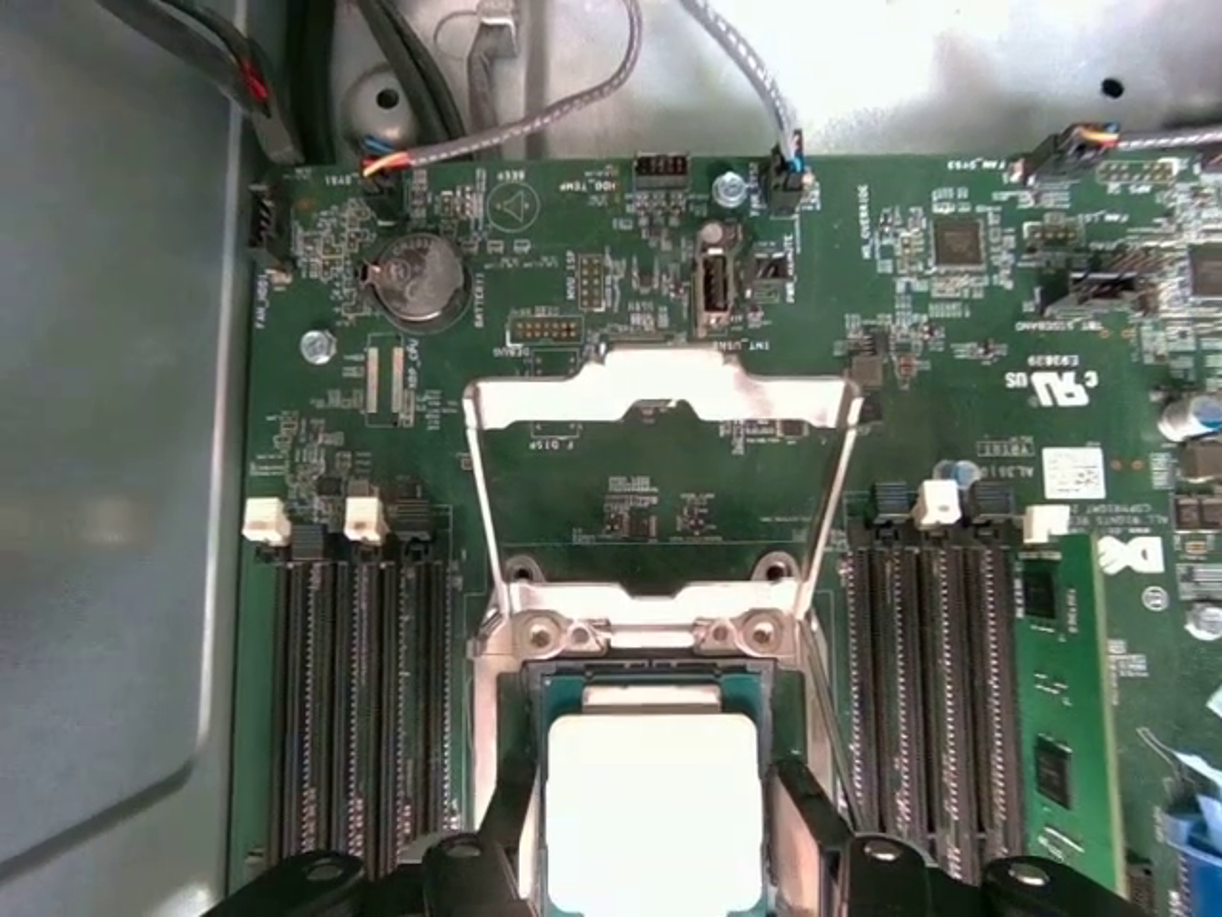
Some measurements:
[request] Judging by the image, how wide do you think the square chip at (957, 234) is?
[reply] 11 millimeters.
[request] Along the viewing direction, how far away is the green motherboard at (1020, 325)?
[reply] 170 millimeters.
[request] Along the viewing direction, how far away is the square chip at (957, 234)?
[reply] 172 millimeters.
